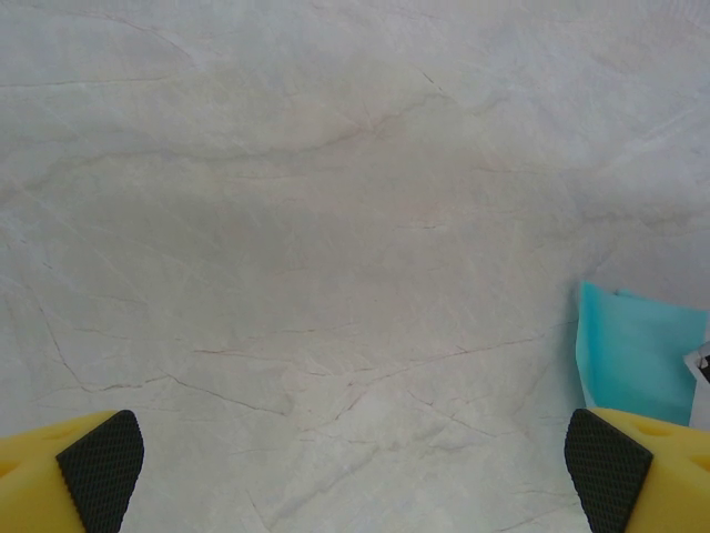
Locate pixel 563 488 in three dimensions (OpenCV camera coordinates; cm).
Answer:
(12.9, 13.3, 26.0)

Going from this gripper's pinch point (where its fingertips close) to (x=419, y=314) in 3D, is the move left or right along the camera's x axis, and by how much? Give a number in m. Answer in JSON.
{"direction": "right", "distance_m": 0.042}

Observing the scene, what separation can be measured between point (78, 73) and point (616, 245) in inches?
14.69

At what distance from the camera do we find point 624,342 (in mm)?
285

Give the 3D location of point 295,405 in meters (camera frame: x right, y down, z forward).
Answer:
(-0.027, 0.070, 0.223)

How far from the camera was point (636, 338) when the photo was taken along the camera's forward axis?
0.286 m

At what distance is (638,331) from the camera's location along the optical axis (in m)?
0.288

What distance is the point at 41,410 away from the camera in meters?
0.187

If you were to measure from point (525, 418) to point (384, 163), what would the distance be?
180 mm

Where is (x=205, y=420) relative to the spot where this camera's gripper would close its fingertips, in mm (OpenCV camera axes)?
(-69, 38, 114)

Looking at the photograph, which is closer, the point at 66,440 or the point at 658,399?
the point at 66,440

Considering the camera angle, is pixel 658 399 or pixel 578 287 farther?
pixel 578 287

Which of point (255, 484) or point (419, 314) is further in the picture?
point (419, 314)

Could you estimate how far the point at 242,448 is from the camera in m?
0.209

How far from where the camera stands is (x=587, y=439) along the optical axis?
0.086m

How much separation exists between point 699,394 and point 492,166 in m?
0.196

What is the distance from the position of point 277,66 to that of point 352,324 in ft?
0.552

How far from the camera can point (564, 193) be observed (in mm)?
325

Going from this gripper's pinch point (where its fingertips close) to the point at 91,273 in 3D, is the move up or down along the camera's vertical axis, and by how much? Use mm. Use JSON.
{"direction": "up", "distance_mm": 32}

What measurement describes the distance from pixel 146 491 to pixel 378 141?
0.230m

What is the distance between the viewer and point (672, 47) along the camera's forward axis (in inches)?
16.89

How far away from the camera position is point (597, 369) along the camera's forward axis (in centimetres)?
27.9

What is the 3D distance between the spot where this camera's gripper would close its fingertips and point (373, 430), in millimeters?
149

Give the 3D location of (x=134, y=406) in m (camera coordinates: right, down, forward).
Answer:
(-0.098, 0.064, 0.199)

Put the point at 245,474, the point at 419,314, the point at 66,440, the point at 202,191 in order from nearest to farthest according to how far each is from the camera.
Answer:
the point at 66,440 < the point at 245,474 < the point at 202,191 < the point at 419,314

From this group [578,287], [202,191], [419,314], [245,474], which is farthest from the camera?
[578,287]

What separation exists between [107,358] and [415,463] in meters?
0.165
